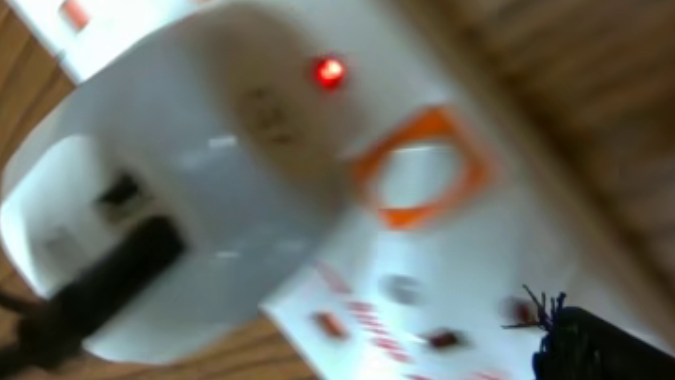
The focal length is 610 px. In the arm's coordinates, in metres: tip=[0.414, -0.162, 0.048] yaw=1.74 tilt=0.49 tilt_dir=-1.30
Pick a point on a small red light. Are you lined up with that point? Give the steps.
Small red light: pixel (329, 68)
Where the gripper would land: (256, 329)
Offset right in the image ≈ -0.002 m
Offset up in the image ≈ 0.033 m
Image right, in the arm's axes = (cos(yaw), sin(yaw)) = (cos(1.74), sin(1.74)) = (-0.168, 0.986)
Image up, in the arm's axes = (-sin(yaw), cos(yaw)) = (-0.986, -0.168)
Move = offset right * image right + offset up * image up = -0.002 * (-0.168, 0.986) + 0.033 * (-0.986, -0.168) = (-0.032, -0.008) m
Target = tip + move = (0.414, -0.162) + (-0.032, -0.008) = (0.382, -0.170) m
Distance to move = sqrt((-0.032)^2 + (-0.008)^2) = 0.033 m
Lined up (within 0.02 m)? 0.033 >= 0.02, so no
